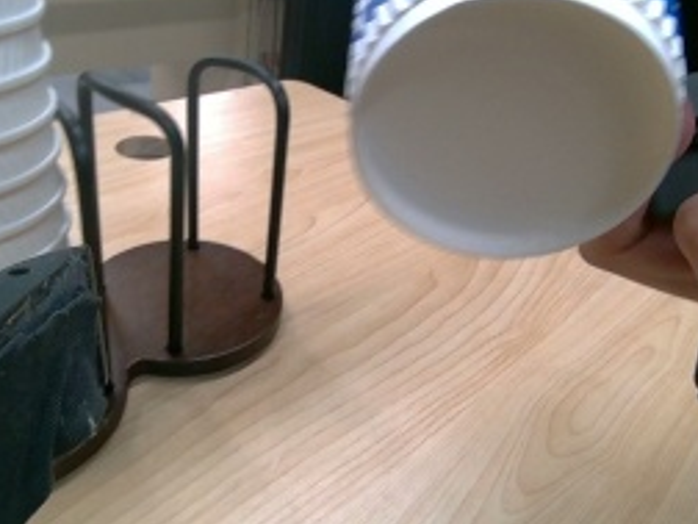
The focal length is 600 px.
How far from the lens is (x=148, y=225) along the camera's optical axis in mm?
395

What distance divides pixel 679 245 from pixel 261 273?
0.24 m

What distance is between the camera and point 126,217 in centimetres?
40.0

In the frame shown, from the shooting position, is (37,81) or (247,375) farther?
(247,375)

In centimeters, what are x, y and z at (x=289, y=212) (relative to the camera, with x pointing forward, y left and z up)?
(43.7, 4.4, 3.6)

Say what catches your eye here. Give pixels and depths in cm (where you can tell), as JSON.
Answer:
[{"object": "dark wire cup holder", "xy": [195, 306]}, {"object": "single paper cup", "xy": [519, 103], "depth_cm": 10.1}]

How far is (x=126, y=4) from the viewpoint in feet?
5.16

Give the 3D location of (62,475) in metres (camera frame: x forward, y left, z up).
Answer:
(0.234, 0.114, -0.084)

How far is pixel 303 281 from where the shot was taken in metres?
0.37

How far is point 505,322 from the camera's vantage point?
0.36 metres

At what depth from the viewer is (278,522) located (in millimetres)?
234

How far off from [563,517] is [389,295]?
159 mm

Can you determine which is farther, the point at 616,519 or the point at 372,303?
the point at 372,303

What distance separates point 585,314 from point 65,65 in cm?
154.7

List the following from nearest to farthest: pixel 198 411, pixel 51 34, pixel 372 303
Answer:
1. pixel 198 411
2. pixel 372 303
3. pixel 51 34

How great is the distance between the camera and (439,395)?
30.6 cm

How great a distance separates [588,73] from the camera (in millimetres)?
97

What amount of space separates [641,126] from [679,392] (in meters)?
0.29
